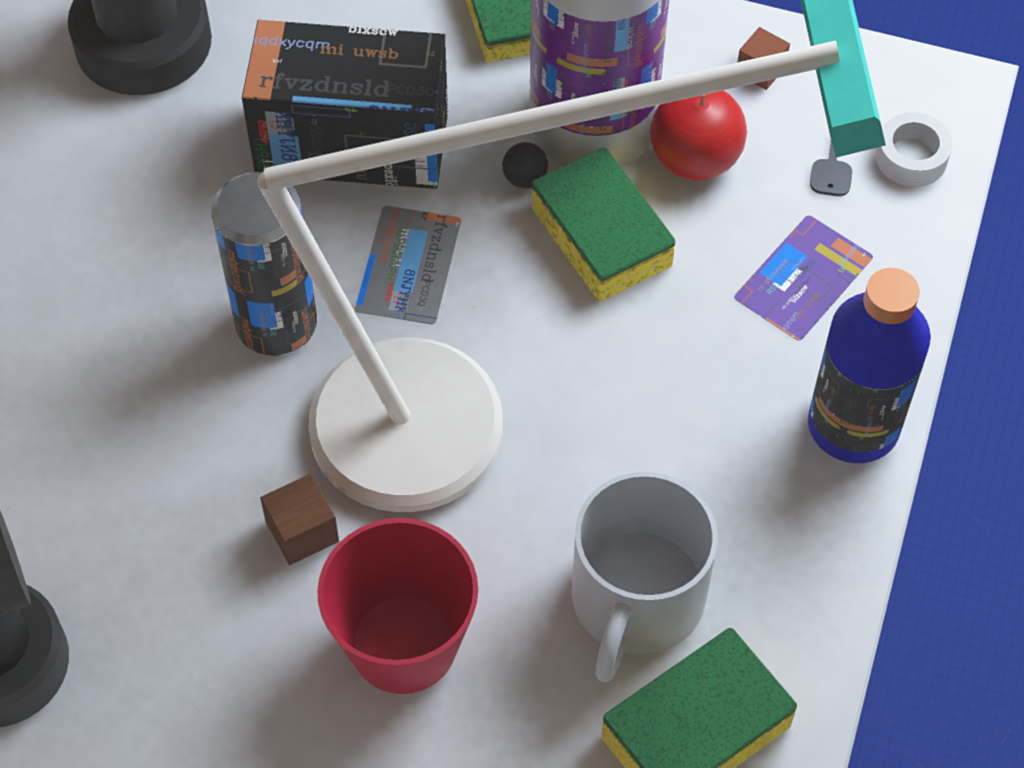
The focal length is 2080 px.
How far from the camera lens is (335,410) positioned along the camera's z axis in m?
1.292

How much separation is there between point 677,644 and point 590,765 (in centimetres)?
9.2

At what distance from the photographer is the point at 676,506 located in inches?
48.11

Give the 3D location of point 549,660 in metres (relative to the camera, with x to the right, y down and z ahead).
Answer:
(0.022, 0.163, 1.227)

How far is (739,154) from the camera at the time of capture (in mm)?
1379

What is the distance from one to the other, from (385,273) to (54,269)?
218 millimetres

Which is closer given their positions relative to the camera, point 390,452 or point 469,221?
point 390,452

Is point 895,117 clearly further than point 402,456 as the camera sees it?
Yes

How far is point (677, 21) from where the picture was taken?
1476 millimetres

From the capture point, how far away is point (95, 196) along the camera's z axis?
1.397 meters

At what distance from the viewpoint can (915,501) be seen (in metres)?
2.040

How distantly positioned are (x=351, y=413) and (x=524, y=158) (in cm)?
21.7

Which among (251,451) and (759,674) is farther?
(251,451)

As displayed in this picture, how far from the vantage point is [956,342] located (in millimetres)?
2133

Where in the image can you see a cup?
(398,601)

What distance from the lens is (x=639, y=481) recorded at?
1.208m

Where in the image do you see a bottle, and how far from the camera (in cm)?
(870, 369), 120.2 cm

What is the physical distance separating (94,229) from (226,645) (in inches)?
12.54

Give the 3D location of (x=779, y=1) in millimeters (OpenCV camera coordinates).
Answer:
(305, -436, 2365)
